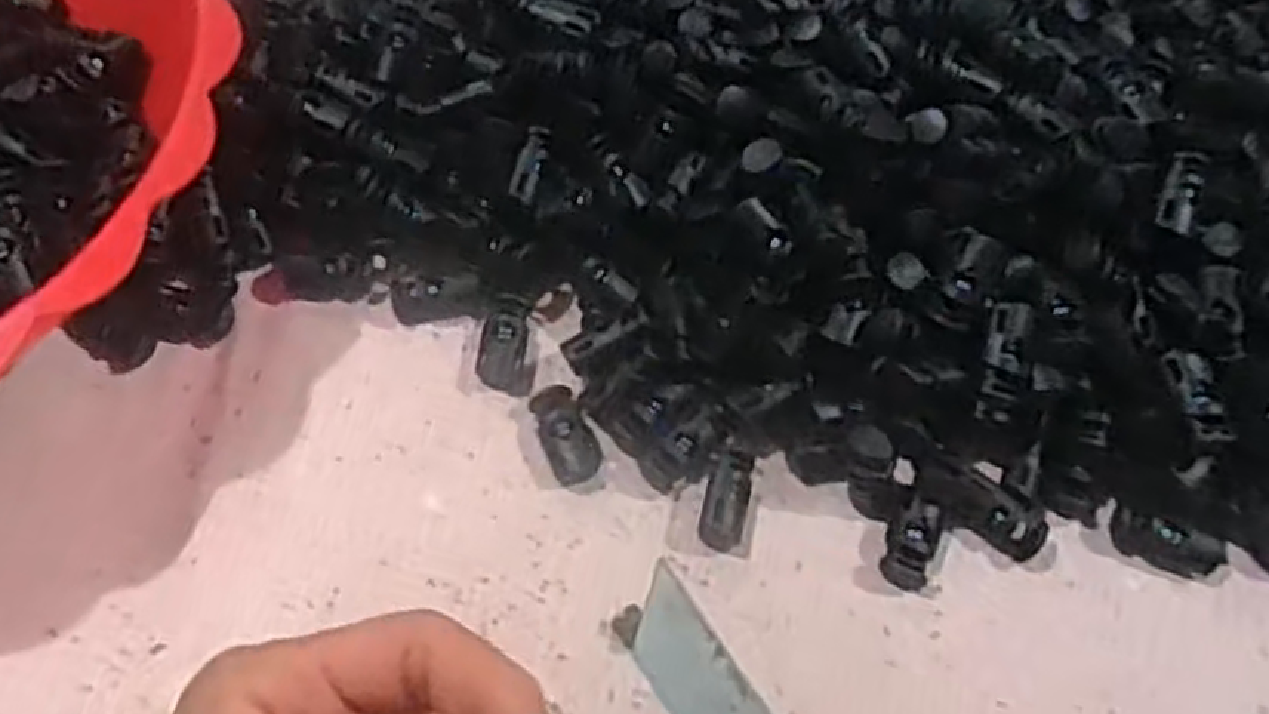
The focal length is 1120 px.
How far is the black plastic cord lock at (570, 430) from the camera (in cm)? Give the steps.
Edge pixels: (544, 388), (587, 483)
Actual span ≈ 3.0 cm
Apparent span = √((587 − 544)² + (483 − 388)²) = 104 px
Distance = focal length × actual span ÷ apparent span = 1120 × 3.0 ÷ 104 = 32.3 cm
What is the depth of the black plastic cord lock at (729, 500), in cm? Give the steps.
Edge pixels: (736, 449), (717, 552)
Actual span ≈ 2.9 cm
Apparent span = √((736 − 717)² + (552 − 449)²) = 105 px
Distance = focal length × actual span ÷ apparent span = 1120 × 2.9 ÷ 105 = 30.9 cm
